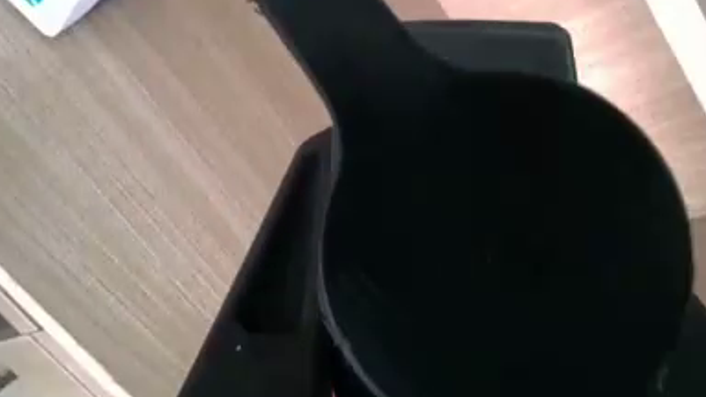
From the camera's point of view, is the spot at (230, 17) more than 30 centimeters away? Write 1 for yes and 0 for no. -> 1
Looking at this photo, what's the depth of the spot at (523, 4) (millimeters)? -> I'd estimate 595 millimeters.
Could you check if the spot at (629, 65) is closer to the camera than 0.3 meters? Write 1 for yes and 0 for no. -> 0
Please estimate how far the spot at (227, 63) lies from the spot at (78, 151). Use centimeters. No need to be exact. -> About 13 centimeters, straight-line.
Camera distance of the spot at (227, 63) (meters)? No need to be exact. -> That's 0.45 meters.
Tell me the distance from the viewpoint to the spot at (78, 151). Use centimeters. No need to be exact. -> I'd estimate 37 centimeters.
